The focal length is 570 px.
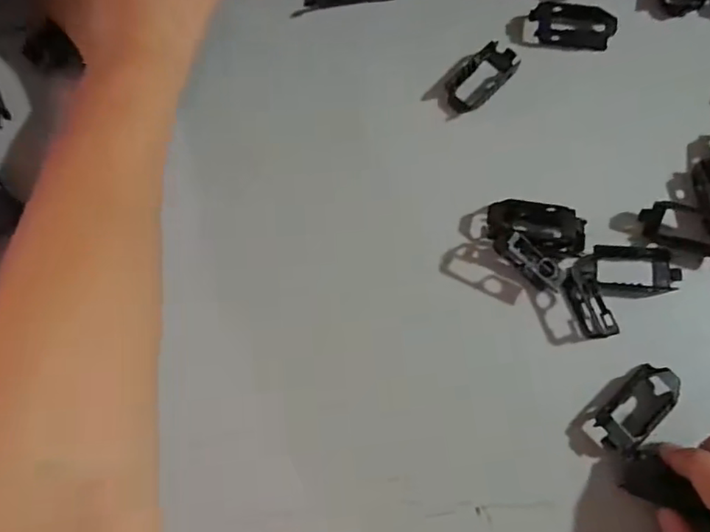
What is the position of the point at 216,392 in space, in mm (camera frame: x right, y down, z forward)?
(-75, 69, 317)

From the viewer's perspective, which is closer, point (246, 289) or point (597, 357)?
point (597, 357)

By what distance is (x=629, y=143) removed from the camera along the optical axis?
26.60 inches

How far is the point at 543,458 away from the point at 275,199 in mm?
208

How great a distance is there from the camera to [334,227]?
0.350 m

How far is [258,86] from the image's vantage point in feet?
1.119

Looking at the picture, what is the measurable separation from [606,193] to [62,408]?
68.0 cm

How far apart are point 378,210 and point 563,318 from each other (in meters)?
0.124

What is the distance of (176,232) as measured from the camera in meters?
0.324

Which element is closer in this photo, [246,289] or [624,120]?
[246,289]

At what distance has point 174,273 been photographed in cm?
32.3

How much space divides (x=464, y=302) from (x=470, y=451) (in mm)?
83

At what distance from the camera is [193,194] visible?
328 millimetres

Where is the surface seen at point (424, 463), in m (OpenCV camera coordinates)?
(0.039, 0.109, 0.317)

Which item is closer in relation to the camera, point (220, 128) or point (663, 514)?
point (663, 514)

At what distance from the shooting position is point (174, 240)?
1.062ft

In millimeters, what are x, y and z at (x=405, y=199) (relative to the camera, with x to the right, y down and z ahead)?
(31, -41, 348)

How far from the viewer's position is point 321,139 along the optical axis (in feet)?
1.141

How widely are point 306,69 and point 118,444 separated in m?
0.233

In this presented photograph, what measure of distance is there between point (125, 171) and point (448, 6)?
216 millimetres

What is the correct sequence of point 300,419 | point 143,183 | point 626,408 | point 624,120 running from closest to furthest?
point 143,183, point 626,408, point 300,419, point 624,120

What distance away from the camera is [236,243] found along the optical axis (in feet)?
1.108

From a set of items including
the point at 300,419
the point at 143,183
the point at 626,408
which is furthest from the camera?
the point at 300,419
